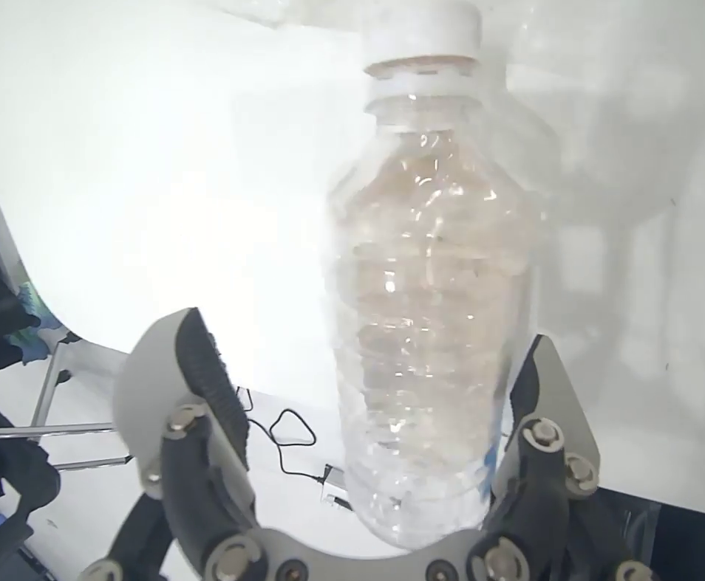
further back: the spot at pixel (621, 560) or the spot at pixel (469, 159)	spot at pixel (469, 159)
Euclidean distance the spot at pixel (621, 560) to the spot at pixel (554, 72) (cm)	13
range to the spot at pixel (559, 274) (cm)	13
lens-to-spot at pixel (499, 148) distance (cm)	12
the spot at pixel (103, 509)/the spot at pixel (240, 91) farther from lens	spot at pixel (103, 509)
estimated depth of the spot at pixel (554, 72) (cm)	11
